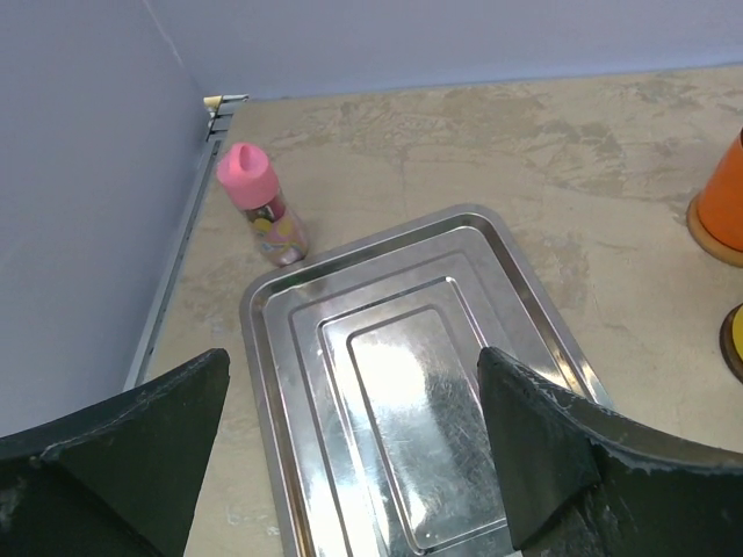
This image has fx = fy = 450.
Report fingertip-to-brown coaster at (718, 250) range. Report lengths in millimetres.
382

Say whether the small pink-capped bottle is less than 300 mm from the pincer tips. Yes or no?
yes

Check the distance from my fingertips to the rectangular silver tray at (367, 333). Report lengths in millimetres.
250

